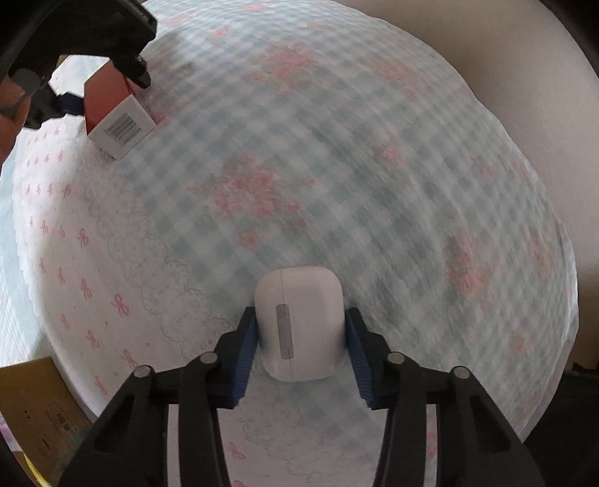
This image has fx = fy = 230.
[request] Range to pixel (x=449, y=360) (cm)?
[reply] 10.4 centimeters
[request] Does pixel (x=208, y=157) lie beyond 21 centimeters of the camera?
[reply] Nope
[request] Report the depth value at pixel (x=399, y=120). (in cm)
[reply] 12.8 centimeters
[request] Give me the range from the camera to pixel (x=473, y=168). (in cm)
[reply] 12.7 centimeters
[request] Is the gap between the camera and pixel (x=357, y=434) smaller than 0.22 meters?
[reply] Yep
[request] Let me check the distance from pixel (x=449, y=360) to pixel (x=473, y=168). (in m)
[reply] 0.133 meters
